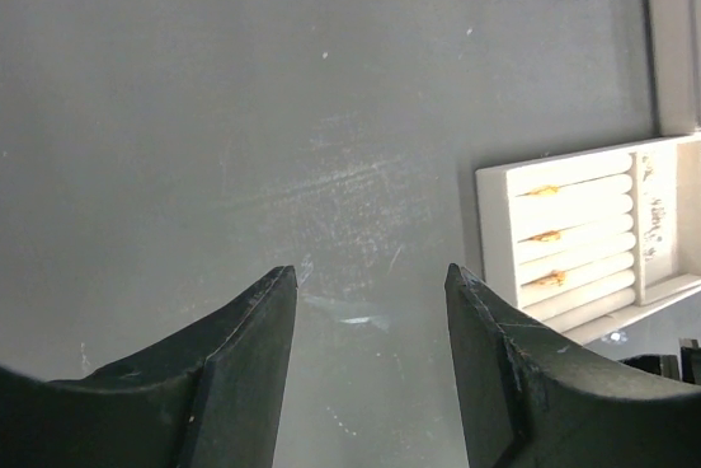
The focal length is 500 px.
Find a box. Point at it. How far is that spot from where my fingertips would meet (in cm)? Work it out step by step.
Where the fingertips would meet: at (369, 279), depth ≈ 14.9 cm
Box: at (594, 237), depth ≈ 37.1 cm
Forward = object depth - fingertip depth = 37.1 - 14.9 = 22.2 cm
Right of the fingertips ≈ 17.1 cm
Down from the fingertips ≈ -0.3 cm
Total distance = sqrt(forward^2 + right^2 + down^2) = sqrt(22.2^2 + 17.1^2 + (-0.3)^2) = 28.0 cm
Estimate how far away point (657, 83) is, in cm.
41.0
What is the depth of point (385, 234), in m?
0.299
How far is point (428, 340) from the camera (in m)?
0.320
